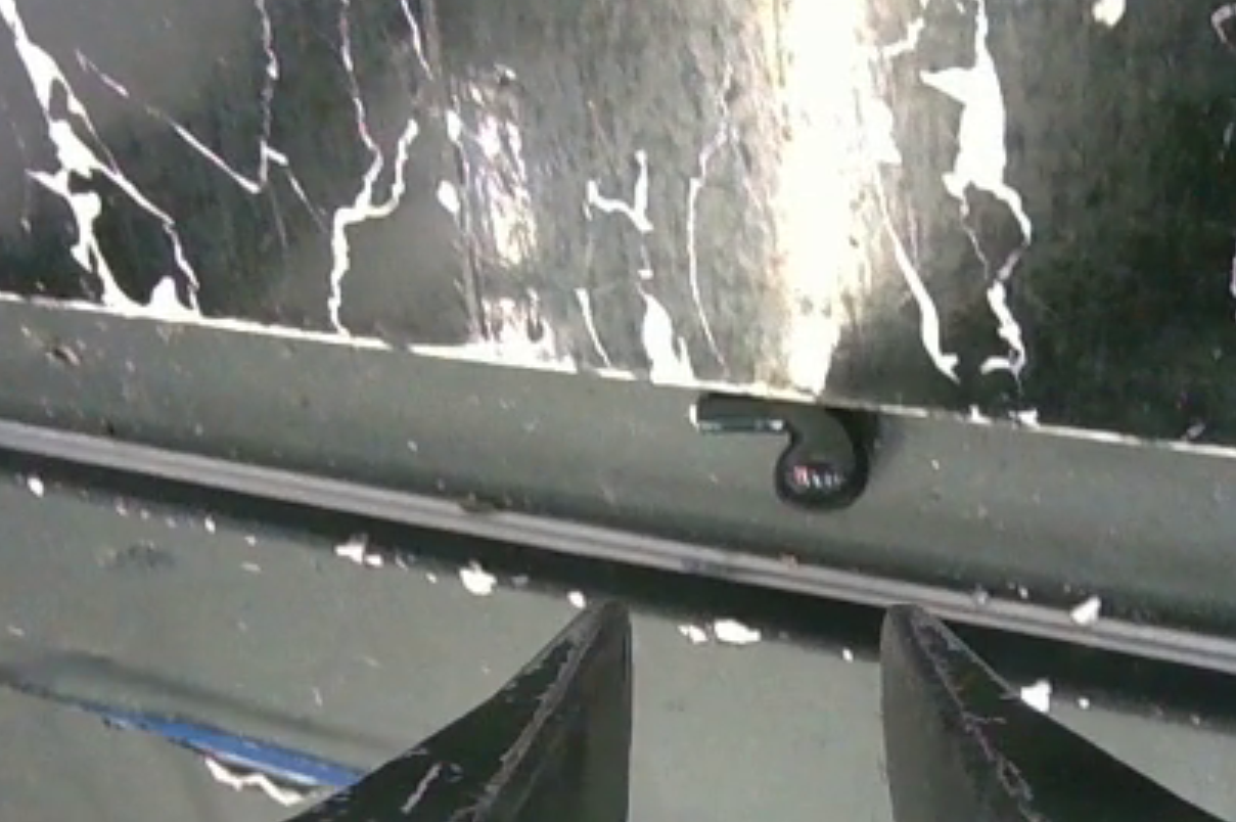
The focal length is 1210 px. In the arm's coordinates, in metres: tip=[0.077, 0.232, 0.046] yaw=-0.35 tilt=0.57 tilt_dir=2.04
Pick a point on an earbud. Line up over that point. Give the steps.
Earbud: pixel (823, 464)
Spot straight below the gripper: (880, 474)
Gap right in the picture ≈ -0.007 m
Gap up in the picture ≈ 0.003 m
Picture right, in the arm's axes = (cos(yaw), sin(yaw)) = (cos(-0.35), sin(-0.35)) = (0.939, -0.343)
Picture up, in the arm's axes = (-sin(yaw), cos(yaw)) = (0.343, 0.939)
Move = gap right · picture right + gap up · picture up = -0.007 · (0.939, -0.343) + 0.003 · (0.343, 0.939) = (-0.006, 0.005) m
New position = tip + move = (0.077, 0.232) + (-0.006, 0.005) = (0.071, 0.237) m
Length of the move = √((-0.006)² + 0.005²) = 0.008 m
Lined up before moving (within 0.02 m)? 0.008 < 0.02, so yes
